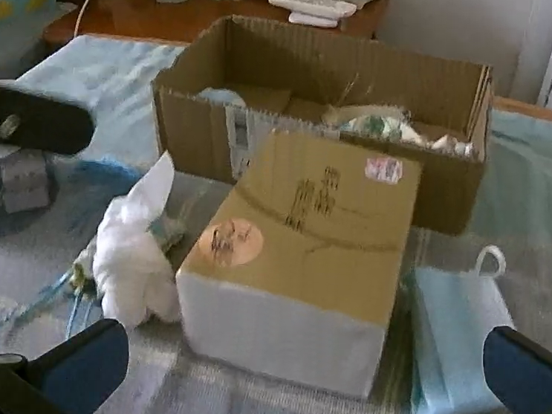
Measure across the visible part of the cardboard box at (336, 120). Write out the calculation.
Real span ≈ 22.7 cm
Opposite edges: (155, 79), (485, 154)
Span in pixels = √((485 − 155)² + (154 − 79)²) = 338 px
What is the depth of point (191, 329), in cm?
25.8
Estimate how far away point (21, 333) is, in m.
0.271
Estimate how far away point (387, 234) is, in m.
0.267
